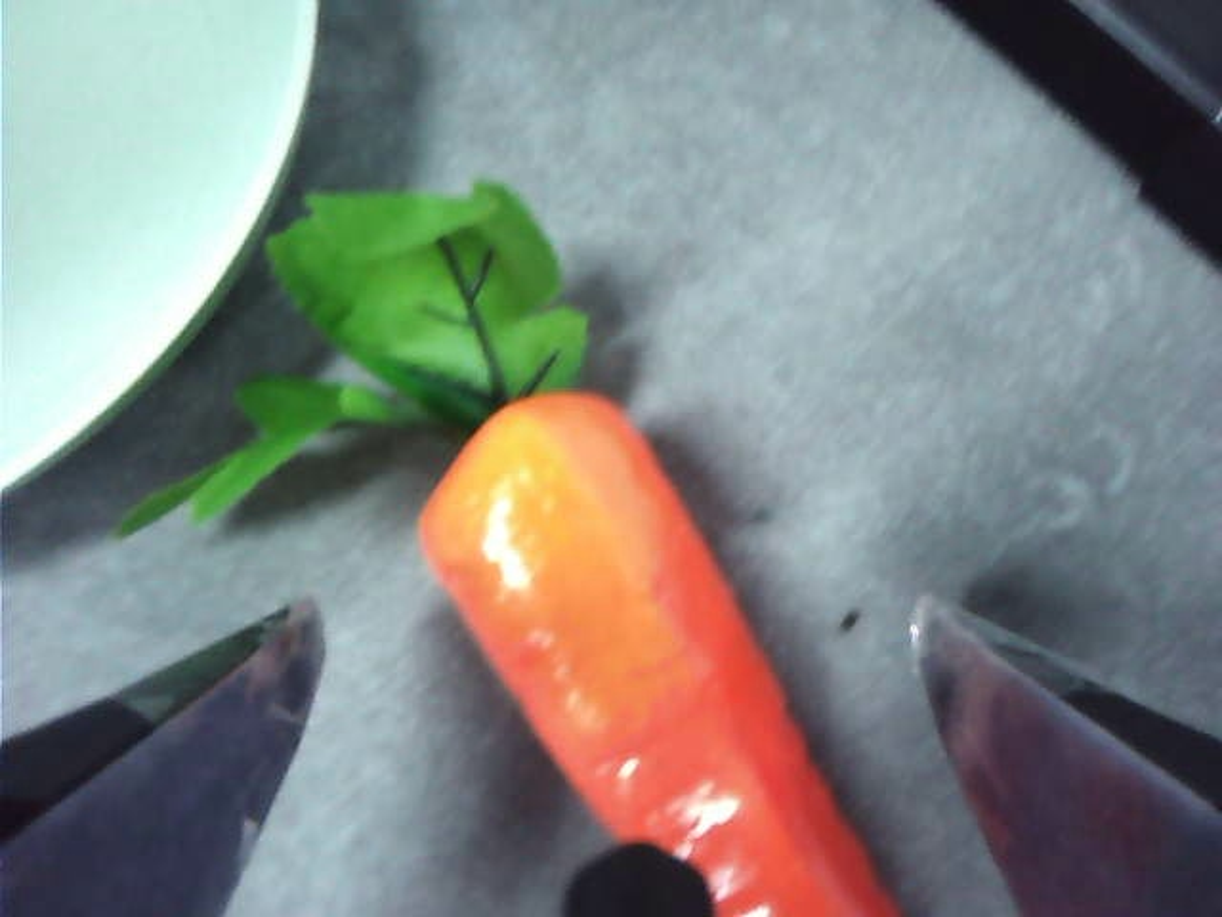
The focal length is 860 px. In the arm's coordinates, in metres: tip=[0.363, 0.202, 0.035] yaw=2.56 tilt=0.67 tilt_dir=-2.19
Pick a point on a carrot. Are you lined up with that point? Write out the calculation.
Carrot: pixel (632, 652)
Going straight down, the gripper lands at: (625, 621)
Error right in the picture ≈ 0.001 m
Error up in the picture ≈ -0.005 m
Picture right, in the arm's axes = (cos(yaw), sin(yaw)) = (cos(2.56), sin(2.56)) = (-0.836, 0.549)
Picture up, in the arm's axes = (-sin(yaw), cos(yaw)) = (-0.549, -0.836)
Move = error right × picture right + error up × picture up = 0.001 × (-0.836, 0.549) + (-0.005) × (-0.549, -0.836) = (0.002, 0.005) m
New position = tip + move = (0.363, 0.202) + (0.002, 0.005) = (0.365, 0.207) m
Length of the move = √(0.002² + 0.005²) = 0.005 m
Lined up (within 0.02 m)? 0.005 < 0.02, so yes
